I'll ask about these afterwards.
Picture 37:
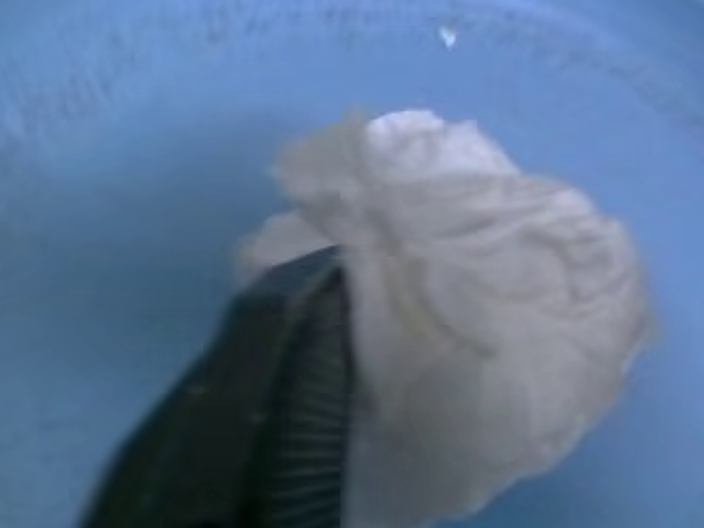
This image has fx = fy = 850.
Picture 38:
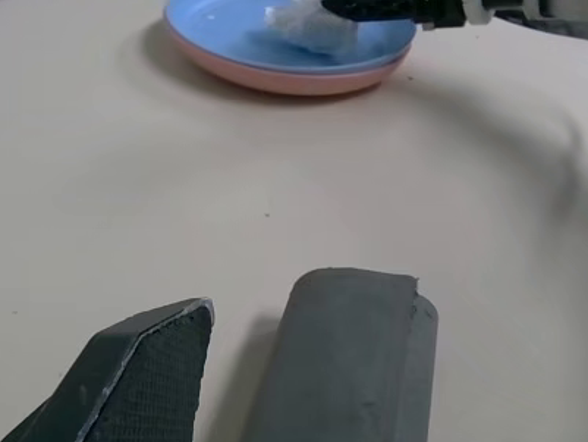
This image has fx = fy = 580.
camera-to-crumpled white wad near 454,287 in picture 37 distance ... 102 mm
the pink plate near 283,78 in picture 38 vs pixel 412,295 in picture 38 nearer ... pixel 412,295 in picture 38
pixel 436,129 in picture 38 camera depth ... 397 mm
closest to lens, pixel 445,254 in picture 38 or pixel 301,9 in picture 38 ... pixel 445,254 in picture 38
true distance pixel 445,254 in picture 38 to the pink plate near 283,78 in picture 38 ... 171 mm
